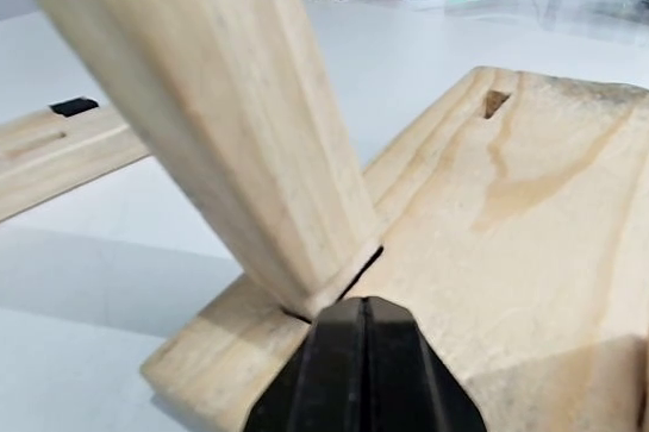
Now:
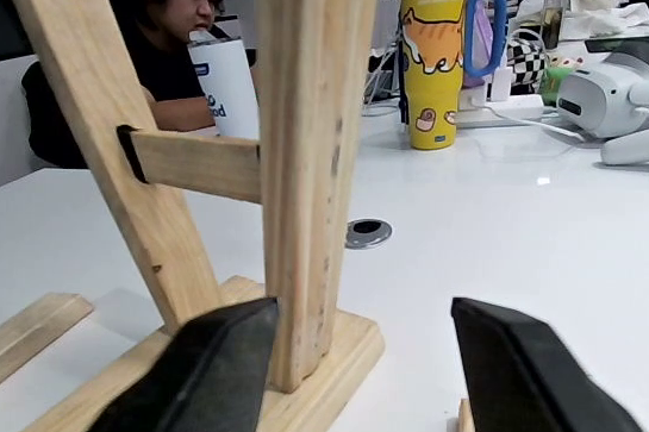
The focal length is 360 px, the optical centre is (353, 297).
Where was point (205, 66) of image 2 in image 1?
out of view
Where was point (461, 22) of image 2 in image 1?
out of view
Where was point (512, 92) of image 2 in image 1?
out of view
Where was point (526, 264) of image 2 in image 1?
out of view
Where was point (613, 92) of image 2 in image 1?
out of view
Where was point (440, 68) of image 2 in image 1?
out of view
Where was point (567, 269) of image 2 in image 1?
out of view
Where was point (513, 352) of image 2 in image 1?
on the gripper
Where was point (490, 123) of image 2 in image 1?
out of view
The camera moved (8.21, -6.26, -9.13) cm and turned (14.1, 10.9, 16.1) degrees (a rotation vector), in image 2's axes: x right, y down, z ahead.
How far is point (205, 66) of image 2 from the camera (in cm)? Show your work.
In image 1: out of view, so can't triangulate
Depth ~ 55.9 cm
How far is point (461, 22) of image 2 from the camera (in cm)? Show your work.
In image 1: out of view, so can't triangulate
Depth ~ 45.6 cm
